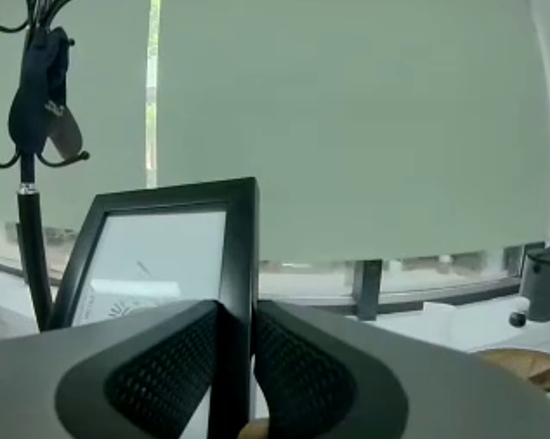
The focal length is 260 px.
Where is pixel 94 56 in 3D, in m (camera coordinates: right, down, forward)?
(-0.754, -0.673, 0.804)

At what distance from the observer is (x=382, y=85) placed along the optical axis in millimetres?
823

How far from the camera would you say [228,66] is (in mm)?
817

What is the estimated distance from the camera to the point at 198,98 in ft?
2.76

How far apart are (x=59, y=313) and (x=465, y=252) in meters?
1.21

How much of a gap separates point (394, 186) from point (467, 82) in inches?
19.92

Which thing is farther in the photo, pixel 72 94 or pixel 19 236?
pixel 19 236

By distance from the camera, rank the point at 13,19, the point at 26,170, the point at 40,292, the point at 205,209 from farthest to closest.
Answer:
the point at 13,19 → the point at 40,292 → the point at 26,170 → the point at 205,209

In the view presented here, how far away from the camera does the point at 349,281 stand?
1.19m

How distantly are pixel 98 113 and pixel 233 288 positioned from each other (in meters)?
1.11

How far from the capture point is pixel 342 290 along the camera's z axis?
1.20 meters

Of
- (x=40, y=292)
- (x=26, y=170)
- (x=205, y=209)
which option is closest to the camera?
(x=205, y=209)

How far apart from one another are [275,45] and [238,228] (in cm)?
91.0

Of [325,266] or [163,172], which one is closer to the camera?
[163,172]

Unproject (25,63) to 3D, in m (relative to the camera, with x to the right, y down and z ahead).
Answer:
(-0.487, -0.291, 0.314)

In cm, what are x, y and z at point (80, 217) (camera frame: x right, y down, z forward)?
(-83.2, 1.9, 95.1)

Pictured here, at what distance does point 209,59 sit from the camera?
812 mm

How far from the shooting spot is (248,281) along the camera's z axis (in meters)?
0.12

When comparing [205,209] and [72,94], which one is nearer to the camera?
[205,209]

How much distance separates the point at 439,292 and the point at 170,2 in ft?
5.63

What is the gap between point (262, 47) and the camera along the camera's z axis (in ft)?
2.63

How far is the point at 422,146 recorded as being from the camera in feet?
2.84

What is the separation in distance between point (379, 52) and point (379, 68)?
0.06m
